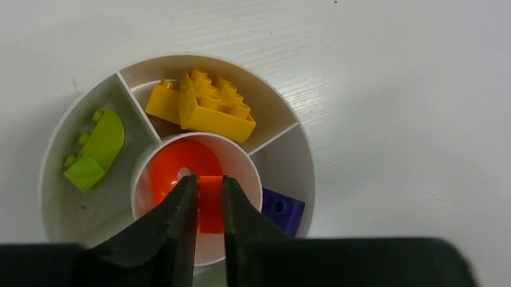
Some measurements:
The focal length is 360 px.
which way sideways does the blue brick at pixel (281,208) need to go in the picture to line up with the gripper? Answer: left
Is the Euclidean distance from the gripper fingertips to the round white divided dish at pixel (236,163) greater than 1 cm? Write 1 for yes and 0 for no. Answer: 1
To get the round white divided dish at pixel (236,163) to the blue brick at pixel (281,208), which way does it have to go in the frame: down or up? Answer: down
